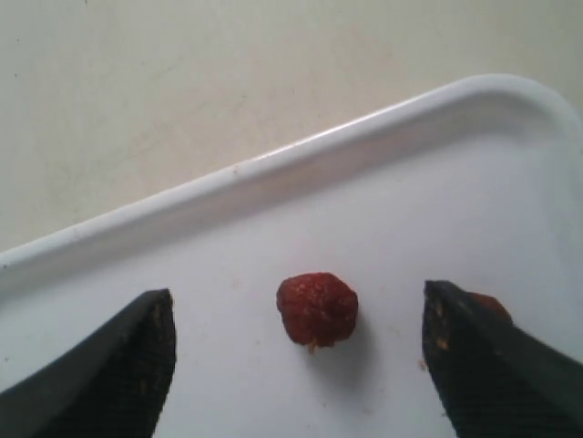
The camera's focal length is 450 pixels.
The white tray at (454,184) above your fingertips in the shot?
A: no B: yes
B

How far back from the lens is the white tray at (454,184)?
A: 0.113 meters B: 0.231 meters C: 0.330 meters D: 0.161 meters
D

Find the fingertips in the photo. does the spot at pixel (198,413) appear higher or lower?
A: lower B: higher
A

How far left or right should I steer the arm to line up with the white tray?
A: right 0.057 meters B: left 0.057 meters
A

